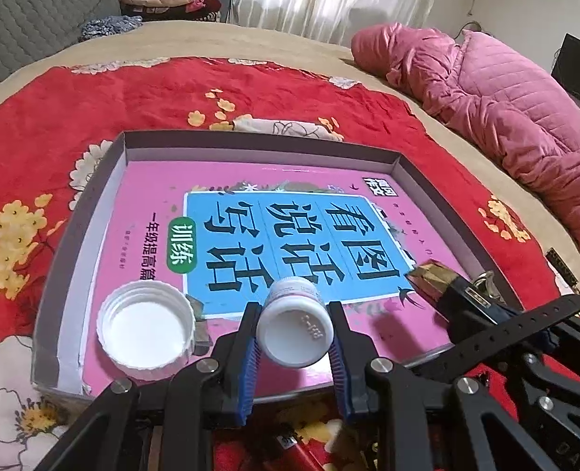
Depth order question: does the point at x=500, y=78 come after the point at x=342, y=151 going away from the camera?
yes

Quick one: the point at x=180, y=306 or the point at x=202, y=394, which is farther out from the camera?
the point at x=180, y=306

quick check: the point at x=251, y=16 or the point at x=429, y=412 closer to cam?
the point at x=429, y=412

Using depth, how far is the point at x=251, y=16 from the point at x=202, y=394?
112.7 inches

How far apart are the point at x=500, y=78 and the point at x=342, y=151 in real space, point to point?
32.4 inches

